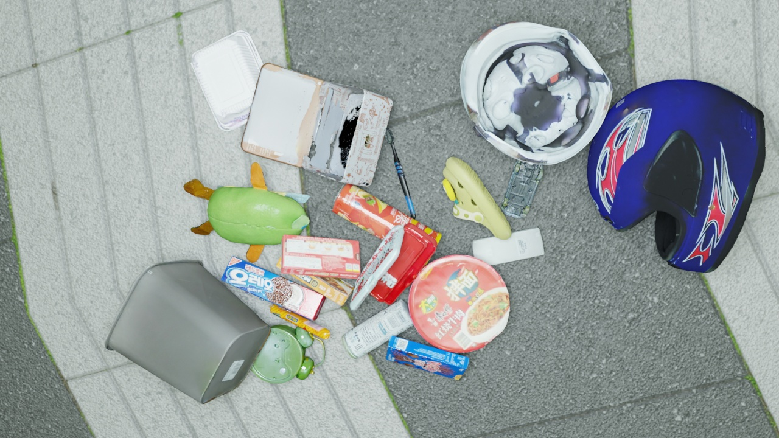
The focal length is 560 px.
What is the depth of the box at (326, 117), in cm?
106.3
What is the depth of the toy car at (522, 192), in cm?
107.3
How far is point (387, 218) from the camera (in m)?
1.056
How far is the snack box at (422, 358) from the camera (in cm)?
110.5
